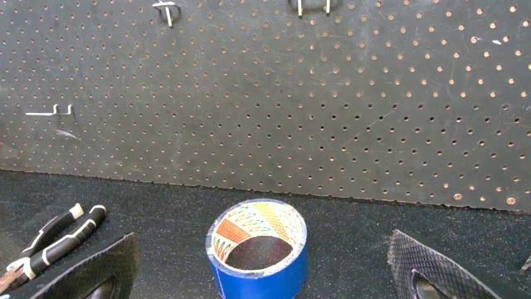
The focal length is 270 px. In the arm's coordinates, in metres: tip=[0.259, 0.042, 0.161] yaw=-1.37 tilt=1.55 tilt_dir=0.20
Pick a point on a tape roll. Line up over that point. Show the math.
Tape roll: at (260, 217)
Where the gripper would land: below the image
Offset right in the image ≈ -0.016 m
Offset up in the image ≈ 0.138 m
Image right, in the arm's axes = (cos(yaw), sin(yaw)) = (cos(-1.37), sin(-1.37)) = (0.199, -0.980)
Image up, in the arm's axes = (-sin(yaw), cos(yaw)) = (0.980, 0.199)
Move = offset right × image right + offset up × image up = -0.016 × (0.199, -0.980) + 0.138 × (0.980, 0.199) = (0.132, 0.043) m
New position = tip + move = (0.259, 0.042) + (0.132, 0.043) = (0.391, 0.085) m
Distance to move = √(0.132² + 0.043²) = 0.139 m
Already lined up (within 0.02 m)? 0.139 ≥ 0.02, so no
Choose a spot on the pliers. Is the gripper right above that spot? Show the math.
Pliers: at (43, 252)
Where the gripper would land: below the image
Offset right in the image ≈ -0.247 m
Offset up in the image ≈ 0.119 m
Image right, in the arm's axes = (cos(yaw), sin(yaw)) = (cos(-1.37), sin(-1.37)) = (0.199, -0.980)
Image up, in the arm's axes = (-sin(yaw), cos(yaw)) = (0.980, 0.199)
Move = offset right × image right + offset up × image up = -0.247 × (0.199, -0.980) + 0.119 × (0.980, 0.199) = (0.067, 0.266) m
New position = tip + move = (0.259, 0.042) + (0.067, 0.266) = (0.326, 0.308) m
Distance to move = √(0.067² + 0.266²) = 0.274 m
Lined up (within 0.02 m)? 0.274 ≥ 0.02, so no
